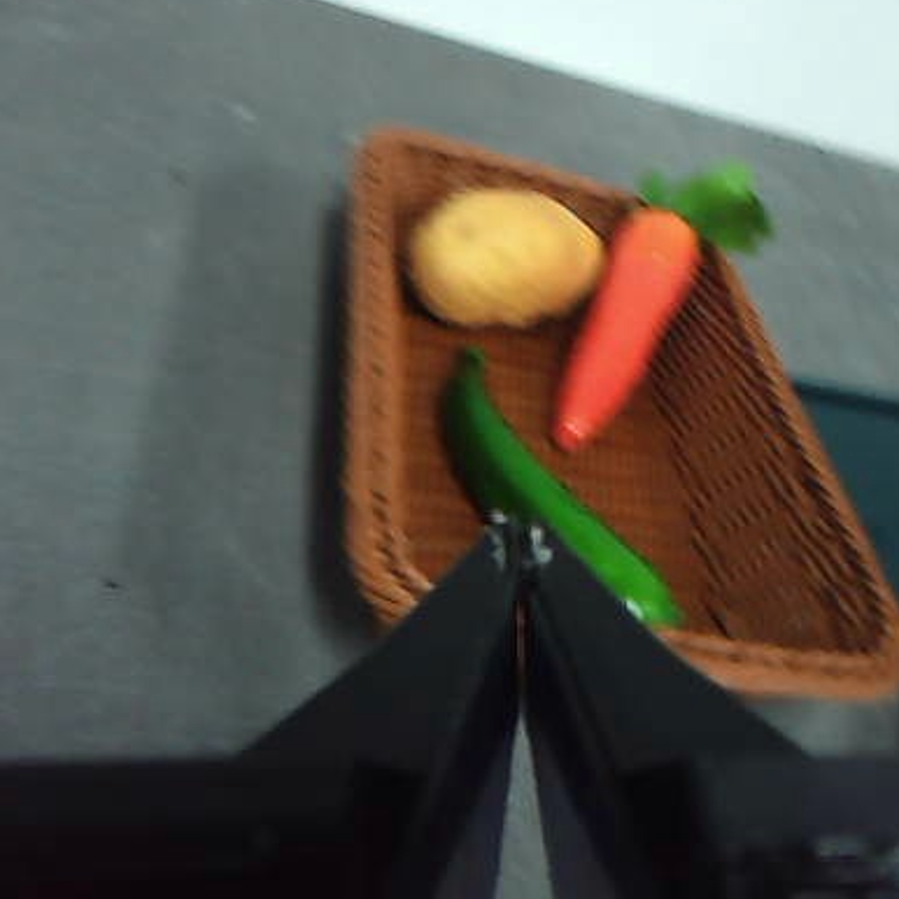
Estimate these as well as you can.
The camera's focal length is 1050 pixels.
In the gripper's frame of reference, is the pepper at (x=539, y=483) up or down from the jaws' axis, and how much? Down 110 mm
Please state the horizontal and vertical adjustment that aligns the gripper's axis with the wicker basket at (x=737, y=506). Right 87 mm, then down 140 mm
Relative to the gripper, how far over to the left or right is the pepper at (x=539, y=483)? Right 7 mm
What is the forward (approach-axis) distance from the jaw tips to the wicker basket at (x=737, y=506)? 261 mm
